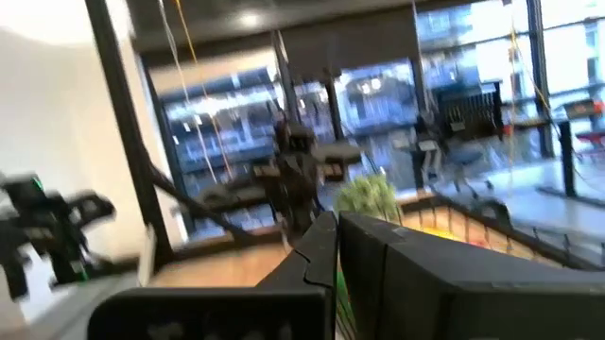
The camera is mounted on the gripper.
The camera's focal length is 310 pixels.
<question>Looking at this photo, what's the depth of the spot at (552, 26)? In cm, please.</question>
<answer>374.8 cm, roughly.</answer>
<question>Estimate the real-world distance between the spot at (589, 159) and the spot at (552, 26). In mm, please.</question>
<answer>Straight line: 1685 mm.</answer>
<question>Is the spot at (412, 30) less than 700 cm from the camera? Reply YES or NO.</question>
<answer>YES.</answer>
